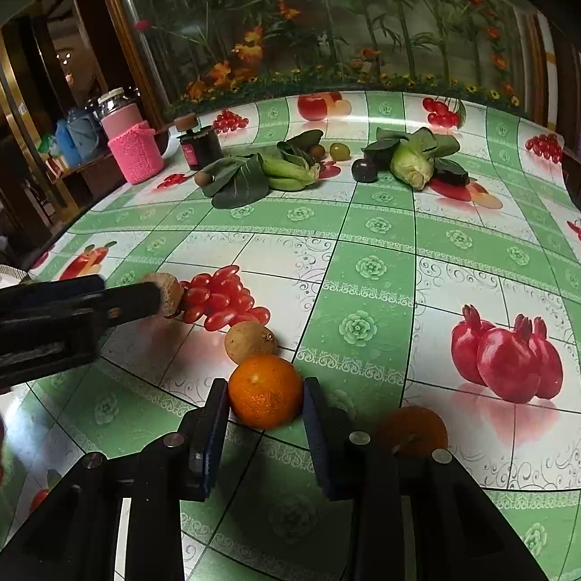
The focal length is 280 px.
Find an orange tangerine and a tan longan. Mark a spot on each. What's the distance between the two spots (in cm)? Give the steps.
Orange tangerine: pixel (266, 390), depth ≈ 10.6 cm
Tan longan: pixel (250, 341), depth ≈ 13.0 cm
Gap across the image ≈ 1.9 cm
Depth gap = 13.0 - 10.6 = 2.4 cm
Straight-line distance = sqrt(gap across the image^2 + depth gap^2) = sqrt(1.9^2 + 2.4^2) = 3.1 cm
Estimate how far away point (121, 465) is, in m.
0.068
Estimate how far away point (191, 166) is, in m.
0.374
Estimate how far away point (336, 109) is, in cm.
33.8
